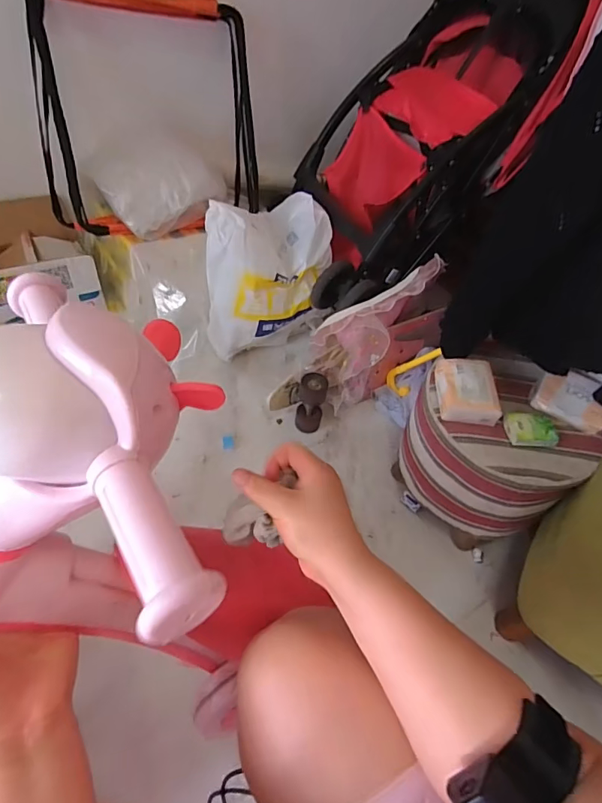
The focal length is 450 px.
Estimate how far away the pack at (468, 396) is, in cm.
75.3
